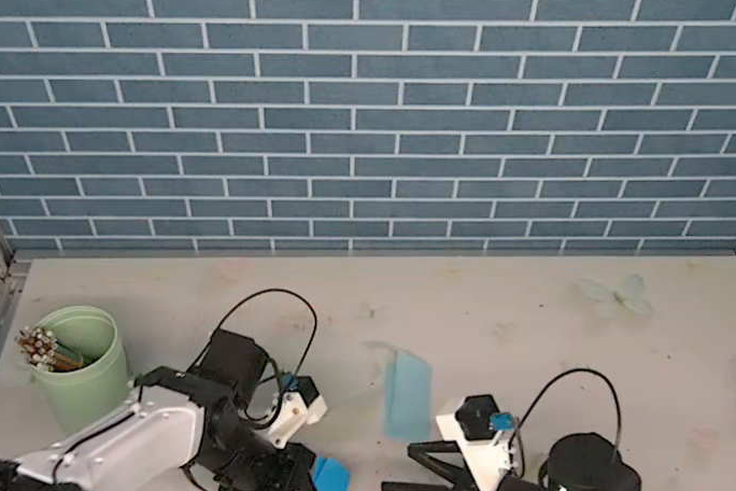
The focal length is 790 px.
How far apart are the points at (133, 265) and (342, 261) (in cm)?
32.5
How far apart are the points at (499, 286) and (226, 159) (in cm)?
45.8
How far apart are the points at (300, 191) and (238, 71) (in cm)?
20.9
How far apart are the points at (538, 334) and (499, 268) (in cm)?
13.4
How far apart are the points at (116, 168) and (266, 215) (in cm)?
23.0
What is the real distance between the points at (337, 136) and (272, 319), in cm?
27.7
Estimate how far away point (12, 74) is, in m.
1.011
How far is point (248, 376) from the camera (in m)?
0.790
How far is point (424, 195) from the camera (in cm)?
118.5
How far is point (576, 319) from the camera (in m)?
1.178
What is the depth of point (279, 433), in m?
0.834
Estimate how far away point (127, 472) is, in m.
0.584
